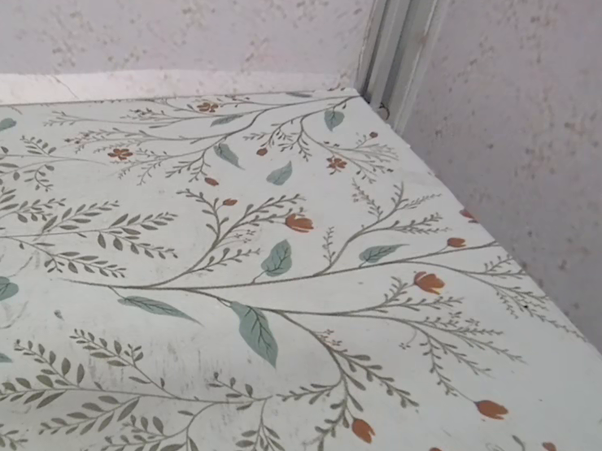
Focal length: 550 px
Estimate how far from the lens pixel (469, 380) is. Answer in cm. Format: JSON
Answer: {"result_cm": 25.4}
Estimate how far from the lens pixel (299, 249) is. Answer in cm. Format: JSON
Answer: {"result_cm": 30.6}
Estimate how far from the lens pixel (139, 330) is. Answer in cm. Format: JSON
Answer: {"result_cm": 23.7}
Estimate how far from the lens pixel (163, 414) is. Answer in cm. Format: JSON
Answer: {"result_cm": 20.5}
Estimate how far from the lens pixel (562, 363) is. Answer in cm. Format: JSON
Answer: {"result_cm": 27.3}
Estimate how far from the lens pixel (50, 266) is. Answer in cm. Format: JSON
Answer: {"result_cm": 25.8}
